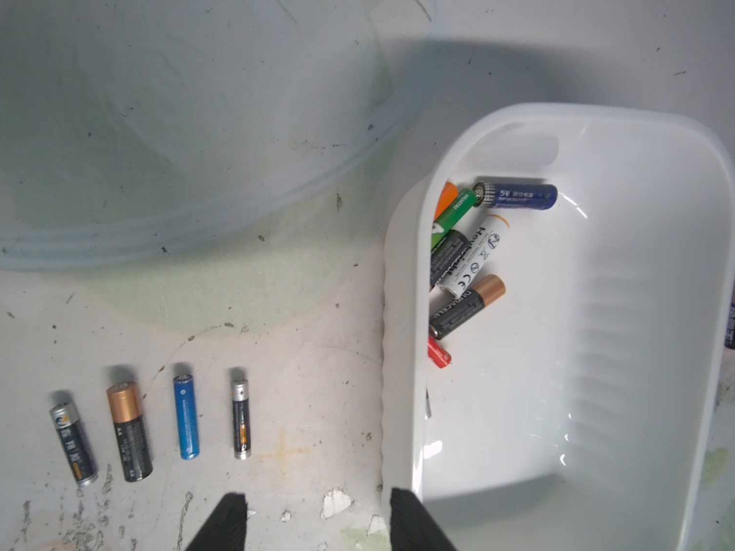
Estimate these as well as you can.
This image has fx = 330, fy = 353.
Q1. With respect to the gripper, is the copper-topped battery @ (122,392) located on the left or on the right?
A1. Looks like left.

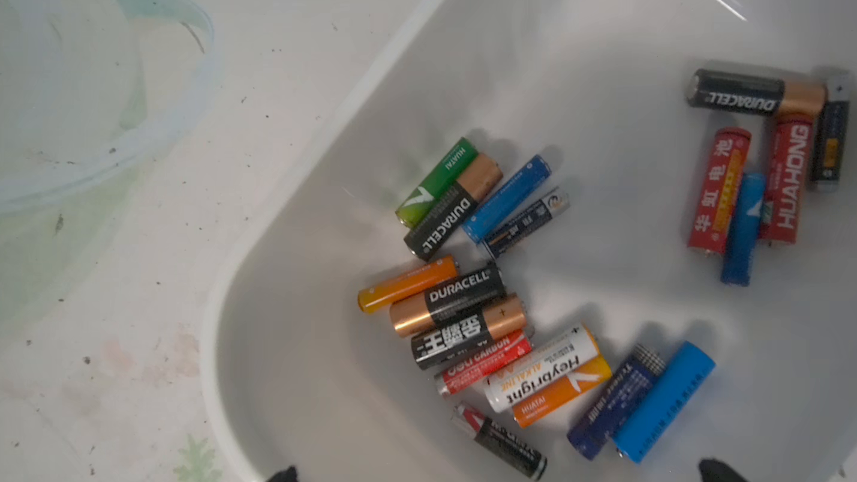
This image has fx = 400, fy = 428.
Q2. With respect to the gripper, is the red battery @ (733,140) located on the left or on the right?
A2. Looks like right.

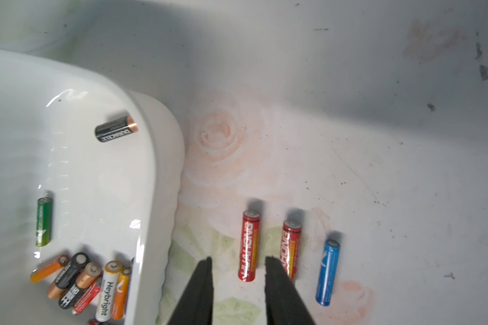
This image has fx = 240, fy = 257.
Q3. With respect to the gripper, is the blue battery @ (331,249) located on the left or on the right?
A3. Looks like right.

